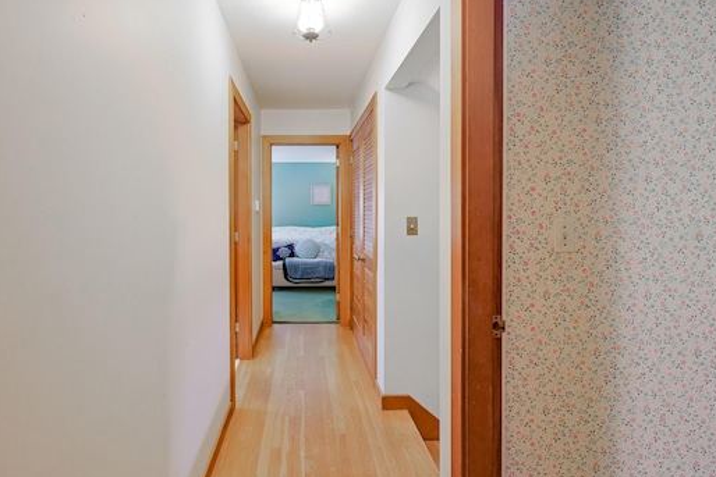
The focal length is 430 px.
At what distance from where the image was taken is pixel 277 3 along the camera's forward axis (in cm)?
217

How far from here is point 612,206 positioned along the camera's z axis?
1.42m

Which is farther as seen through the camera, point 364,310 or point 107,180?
point 364,310

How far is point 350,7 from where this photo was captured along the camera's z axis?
2253 mm

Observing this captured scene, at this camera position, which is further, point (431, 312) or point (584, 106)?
point (431, 312)

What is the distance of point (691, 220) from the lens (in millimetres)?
1411

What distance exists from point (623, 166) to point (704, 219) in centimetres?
29

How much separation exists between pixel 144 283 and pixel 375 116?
6.97ft

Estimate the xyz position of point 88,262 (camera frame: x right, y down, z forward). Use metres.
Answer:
(-0.57, 0.05, 0.87)

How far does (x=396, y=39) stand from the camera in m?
2.31

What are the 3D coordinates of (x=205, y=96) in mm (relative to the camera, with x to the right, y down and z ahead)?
(-721, -669, 1950)

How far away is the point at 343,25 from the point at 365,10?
0.72 ft

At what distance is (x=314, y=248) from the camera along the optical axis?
669 cm

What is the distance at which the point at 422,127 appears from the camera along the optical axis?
2.68m

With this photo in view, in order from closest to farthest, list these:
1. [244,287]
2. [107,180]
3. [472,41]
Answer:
1. [107,180]
2. [472,41]
3. [244,287]

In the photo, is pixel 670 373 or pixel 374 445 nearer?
pixel 670 373

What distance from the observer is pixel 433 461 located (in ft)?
7.45

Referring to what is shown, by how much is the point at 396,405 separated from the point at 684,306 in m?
1.72

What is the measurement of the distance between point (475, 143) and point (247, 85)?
2519mm

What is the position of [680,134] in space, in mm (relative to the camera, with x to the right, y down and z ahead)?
(996, -327, 1390)

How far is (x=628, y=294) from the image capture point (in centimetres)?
143

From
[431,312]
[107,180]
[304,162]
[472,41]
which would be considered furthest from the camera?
[304,162]

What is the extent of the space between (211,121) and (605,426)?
204 centimetres
